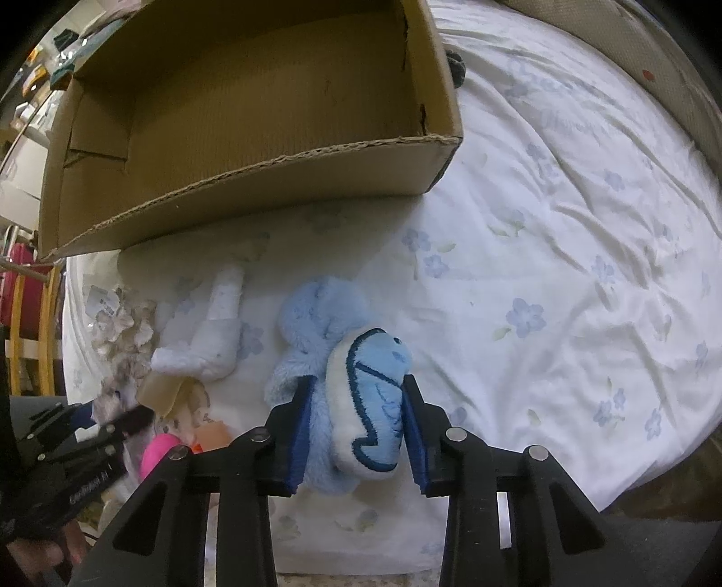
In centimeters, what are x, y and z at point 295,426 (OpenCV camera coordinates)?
(-1.9, 3.5, 8.0)

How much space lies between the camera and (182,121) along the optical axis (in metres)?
0.163

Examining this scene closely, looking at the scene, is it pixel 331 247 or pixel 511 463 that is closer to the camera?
pixel 511 463

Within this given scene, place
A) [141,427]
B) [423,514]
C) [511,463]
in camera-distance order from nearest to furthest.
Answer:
[511,463]
[423,514]
[141,427]

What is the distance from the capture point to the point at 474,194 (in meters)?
0.154

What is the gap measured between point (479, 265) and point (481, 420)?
0.085 meters

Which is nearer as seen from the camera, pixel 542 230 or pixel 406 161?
pixel 406 161

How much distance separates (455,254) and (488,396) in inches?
3.16

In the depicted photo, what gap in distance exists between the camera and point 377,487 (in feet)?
0.423

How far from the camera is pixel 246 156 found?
0.164 metres

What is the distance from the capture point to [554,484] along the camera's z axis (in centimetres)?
4.9

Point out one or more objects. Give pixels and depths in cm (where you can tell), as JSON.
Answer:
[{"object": "cardboard box", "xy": [271, 190]}, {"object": "bed", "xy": [564, 271], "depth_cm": 13.4}, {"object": "fluffy pale-blue plush", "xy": [361, 384], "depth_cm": 9.8}]

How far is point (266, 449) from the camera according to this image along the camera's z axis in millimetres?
68

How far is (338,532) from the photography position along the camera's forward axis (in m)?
0.127

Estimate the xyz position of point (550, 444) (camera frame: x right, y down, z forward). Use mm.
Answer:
(112, 76, 119)

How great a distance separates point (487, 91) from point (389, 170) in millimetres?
183

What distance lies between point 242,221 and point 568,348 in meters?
0.223

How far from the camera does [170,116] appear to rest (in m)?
0.163
